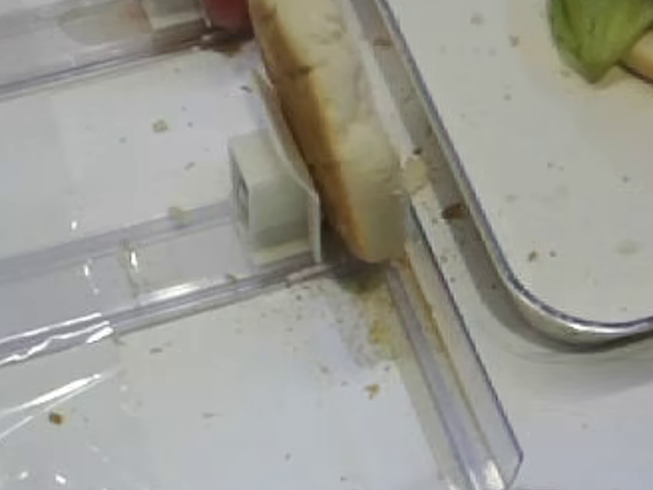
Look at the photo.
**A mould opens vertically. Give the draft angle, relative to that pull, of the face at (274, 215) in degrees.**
2

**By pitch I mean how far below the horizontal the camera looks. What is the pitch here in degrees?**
58

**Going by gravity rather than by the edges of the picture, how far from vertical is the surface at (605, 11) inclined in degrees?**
66

